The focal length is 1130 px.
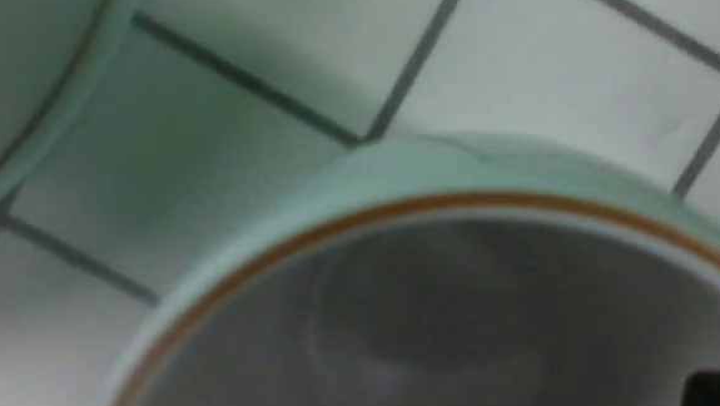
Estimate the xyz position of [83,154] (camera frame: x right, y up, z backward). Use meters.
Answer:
(-0.045, 0.008, -0.186)

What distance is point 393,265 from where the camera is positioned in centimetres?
17.6

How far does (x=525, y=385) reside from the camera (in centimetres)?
17.8

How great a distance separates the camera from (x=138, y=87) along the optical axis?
18.4cm

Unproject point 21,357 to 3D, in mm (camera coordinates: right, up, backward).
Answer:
(-57, -26, -194)

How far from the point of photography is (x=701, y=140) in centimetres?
18.3

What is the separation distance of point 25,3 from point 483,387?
90mm

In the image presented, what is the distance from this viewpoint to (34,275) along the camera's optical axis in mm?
191

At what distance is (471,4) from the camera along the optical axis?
18.0cm

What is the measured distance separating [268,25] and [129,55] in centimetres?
2.3

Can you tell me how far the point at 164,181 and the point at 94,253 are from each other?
1.7 centimetres

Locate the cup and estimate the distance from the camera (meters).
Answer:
[432,357], 0.180 meters

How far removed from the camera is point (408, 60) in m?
0.18

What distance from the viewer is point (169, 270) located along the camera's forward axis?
0.625 ft
